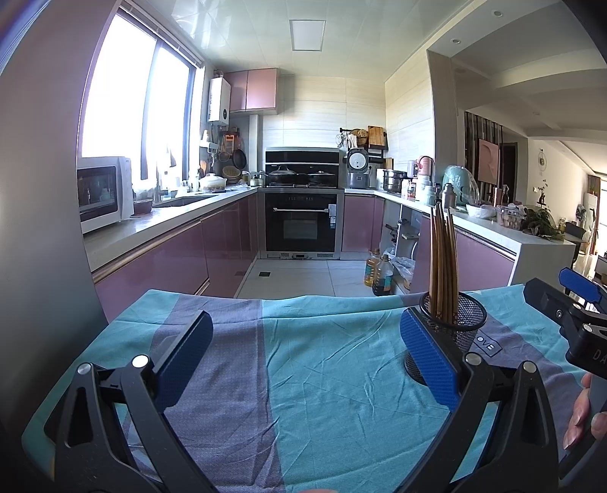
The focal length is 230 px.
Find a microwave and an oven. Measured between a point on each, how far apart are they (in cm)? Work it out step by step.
Microwave: pixel (108, 202), depth ≈ 59.1 cm
Oven: pixel (302, 221), depth ≈ 247.0 cm
Gap across the image ≈ 66.5 cm
Depth gap = 247.0 - 59.1 = 187.9 cm
Total distance = sqrt(gap across the image^2 + depth gap^2) = sqrt(66.5^2 + 187.9^2) = 199.3 cm
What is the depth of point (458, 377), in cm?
5.9
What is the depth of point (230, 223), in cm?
155.6
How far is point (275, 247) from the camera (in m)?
2.544
